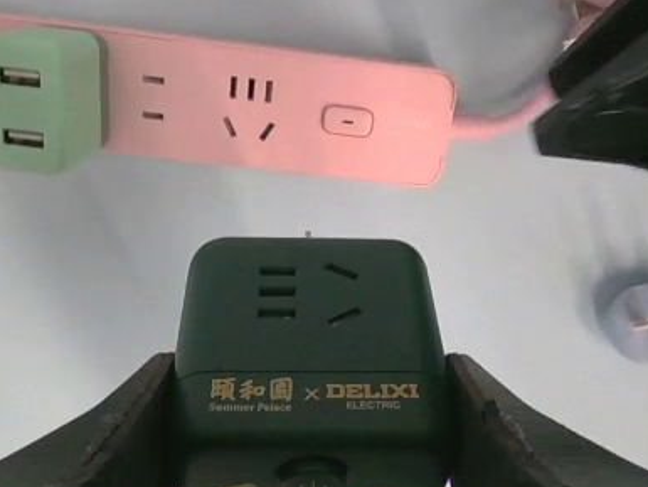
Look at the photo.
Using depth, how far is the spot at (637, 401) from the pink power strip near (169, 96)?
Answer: 25.4 cm
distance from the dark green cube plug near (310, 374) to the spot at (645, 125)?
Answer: 11.4 cm
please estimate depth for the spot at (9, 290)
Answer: 29.3 cm
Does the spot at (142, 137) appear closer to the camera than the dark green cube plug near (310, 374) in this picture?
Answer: no
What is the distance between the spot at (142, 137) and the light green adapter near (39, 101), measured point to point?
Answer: 4.4 cm
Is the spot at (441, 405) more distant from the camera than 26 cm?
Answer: no
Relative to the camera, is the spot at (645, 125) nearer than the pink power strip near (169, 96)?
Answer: yes
